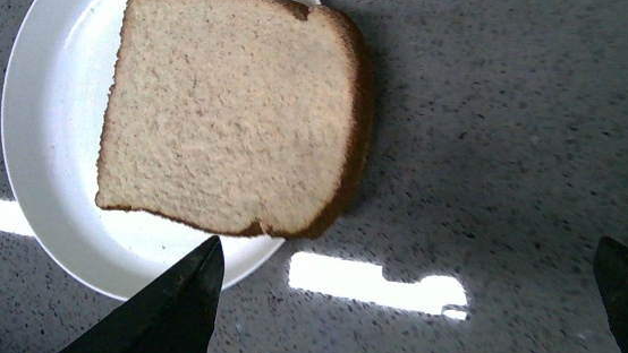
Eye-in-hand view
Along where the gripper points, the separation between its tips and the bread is 9.1 centimetres.
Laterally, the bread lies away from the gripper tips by 6.0 centimetres to the left.
